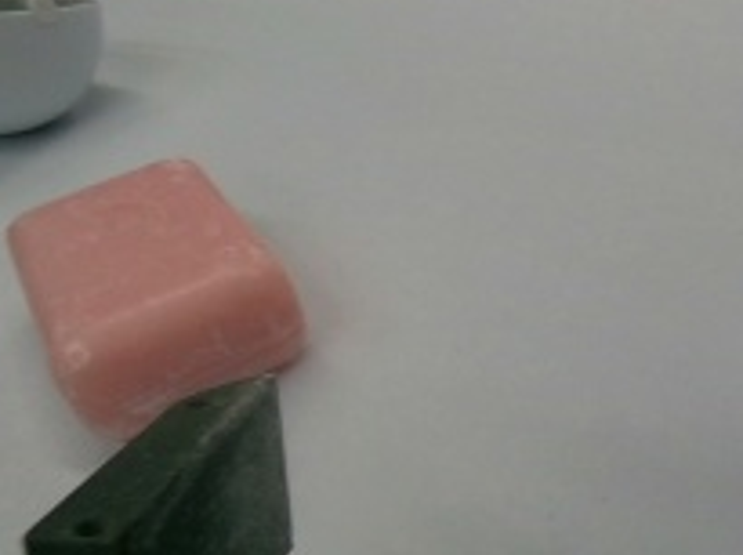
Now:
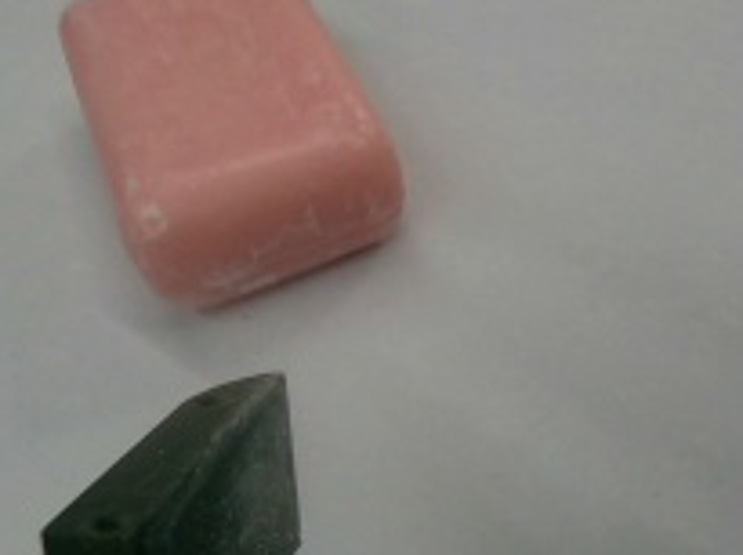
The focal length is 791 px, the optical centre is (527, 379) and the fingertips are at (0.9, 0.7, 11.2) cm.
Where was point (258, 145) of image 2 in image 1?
[169, 286]
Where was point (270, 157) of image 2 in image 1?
[178, 293]
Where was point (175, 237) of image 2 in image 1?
[98, 367]
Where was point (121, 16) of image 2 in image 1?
[57, 217]
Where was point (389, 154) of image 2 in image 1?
[283, 279]
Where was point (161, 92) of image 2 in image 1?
[87, 261]
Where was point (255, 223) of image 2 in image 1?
[168, 347]
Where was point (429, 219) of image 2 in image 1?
[335, 343]
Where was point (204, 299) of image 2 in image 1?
[130, 424]
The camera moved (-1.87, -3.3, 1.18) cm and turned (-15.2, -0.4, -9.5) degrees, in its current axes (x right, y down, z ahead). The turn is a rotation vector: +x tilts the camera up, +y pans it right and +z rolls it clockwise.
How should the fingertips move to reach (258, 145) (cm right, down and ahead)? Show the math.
Match in image 1: (169, 286)
Lens distortion: small
Corrected for the turn = (169, 286) rotated by (15.2, 0.4, 9.5) degrees = (187, -2)
Disparity in y = -2 − 145 = -147 px
Pixels from centre = -2 − 379 = -381 px
Depth = (focal length × move down − pixels from centre × move ahead) / disparity = (791 × (-3.3) − (-381) × 1.18) / (-147) = (-2610.3 − (-449.58)) / (-147) = -2160.72 / (-147) = 14.7 cm
Right of the camera = (x − centre x) × depth / focal length = (258 − 527) × 14.7 / 791 = -5.0 cm
Down from the camera = (y − centre y) × depth / focal length = (145 − 379) × 14.7 / 791 = -4.3 cm
Offset = (right, down, depth) − fingertips = (-5.0, -4.3, 14.7) − (0.9, 0.7, 11.2) = (-5.9, -5.0, 3.5) cm
If I closed now, would that point be between the fingertips? no
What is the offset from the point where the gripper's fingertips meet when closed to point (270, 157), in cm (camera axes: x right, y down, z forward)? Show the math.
Match in image 1: (178, 293)
Lens distortion: small
Corrected for the turn = (178, 293) rotated by (15.2, 0.4, 9.5) degrees = (196, 8)
Disparity in y = 8 − 157 = -149 px
Pixels from centre = 8 − 379 = -371 px
Depth = (focal length × move down − pixels from centre × move ahead) / disparity = (791 × (-3.3) − (-371) × 1.18) / (-149) = (-2610.3 − (-437.78)) / (-149) = -2172.52 / (-149) = 14.6 cm
Right of the camera = (x − centre x) × depth / focal length = (270 − 527) × 14.6 / 791 = -4.7 cm
Down from the camera = (y − centre y) × depth / focal length = (157 − 379) × 14.6 / 791 = -4.1 cm
Offset = (right, down, depth) − fingertips = (-4.7, -4.1, 14.6) − (0.9, 0.7, 11.2) = (-5.6, -4.8, 3.4) cm
If I closed now, would that point be between the fingertips? no
